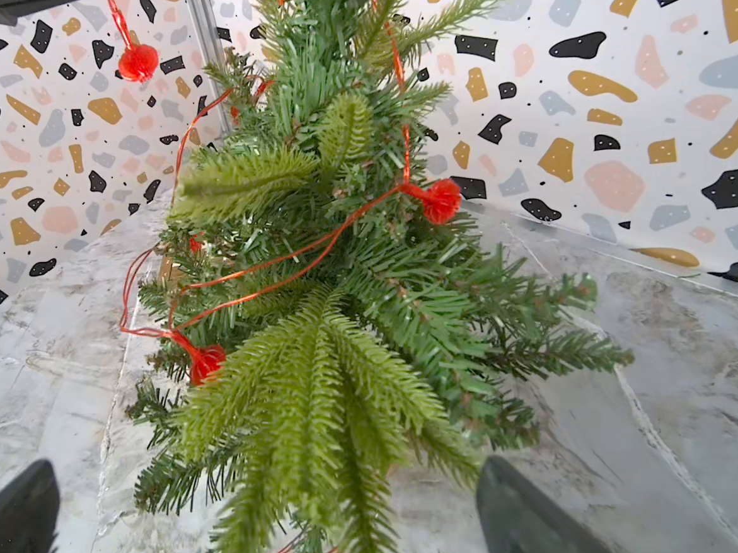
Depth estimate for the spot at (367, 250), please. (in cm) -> 21.9
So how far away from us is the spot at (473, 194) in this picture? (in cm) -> 69.2
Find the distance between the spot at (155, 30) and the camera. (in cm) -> 69.5
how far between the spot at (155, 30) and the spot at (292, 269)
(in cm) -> 74.6
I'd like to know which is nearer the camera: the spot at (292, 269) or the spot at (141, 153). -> spot at (292, 269)
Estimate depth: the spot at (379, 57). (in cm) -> 19.4
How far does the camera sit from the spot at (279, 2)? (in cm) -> 20.3
